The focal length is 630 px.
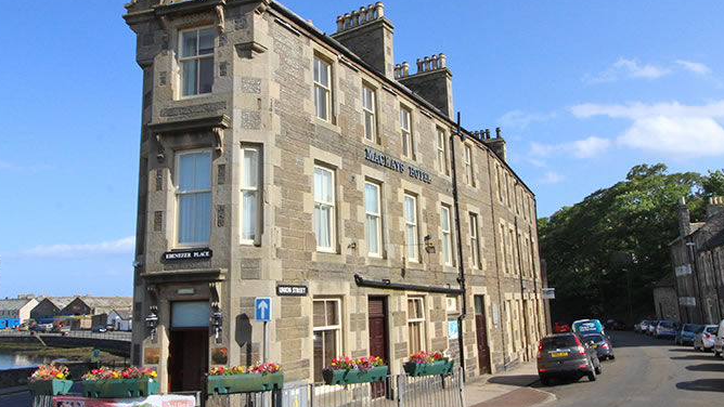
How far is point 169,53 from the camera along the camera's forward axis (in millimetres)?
15480

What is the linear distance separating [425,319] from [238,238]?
9020 millimetres

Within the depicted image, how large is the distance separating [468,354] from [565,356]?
3.89m

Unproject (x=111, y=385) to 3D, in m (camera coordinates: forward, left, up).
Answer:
(11.79, 4.62, -3.34)

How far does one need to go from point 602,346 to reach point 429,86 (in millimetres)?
15279

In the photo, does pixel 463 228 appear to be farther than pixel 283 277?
Yes

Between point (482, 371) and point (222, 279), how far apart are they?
598 inches

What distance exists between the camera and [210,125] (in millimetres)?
14544

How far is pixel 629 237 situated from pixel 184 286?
6558cm

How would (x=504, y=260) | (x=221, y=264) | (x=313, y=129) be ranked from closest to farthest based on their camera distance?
(x=221, y=264) < (x=313, y=129) < (x=504, y=260)

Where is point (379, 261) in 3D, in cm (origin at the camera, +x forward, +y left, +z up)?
(1921, -54, -174)

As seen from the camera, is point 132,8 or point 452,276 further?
point 452,276

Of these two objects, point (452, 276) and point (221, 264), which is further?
point (452, 276)

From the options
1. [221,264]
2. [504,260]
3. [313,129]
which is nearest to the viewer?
[221,264]

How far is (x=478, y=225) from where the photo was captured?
27.8 m

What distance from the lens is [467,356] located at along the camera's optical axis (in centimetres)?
2433

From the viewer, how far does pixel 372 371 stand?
1477 cm

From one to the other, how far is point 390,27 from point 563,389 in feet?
45.5

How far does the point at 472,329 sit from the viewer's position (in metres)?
25.3

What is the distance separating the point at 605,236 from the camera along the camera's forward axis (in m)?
70.5

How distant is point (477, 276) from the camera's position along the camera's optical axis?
26666 millimetres

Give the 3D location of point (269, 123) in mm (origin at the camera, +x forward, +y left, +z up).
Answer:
(15158, 2265, 1955)

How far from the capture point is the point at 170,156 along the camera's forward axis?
49.6 ft
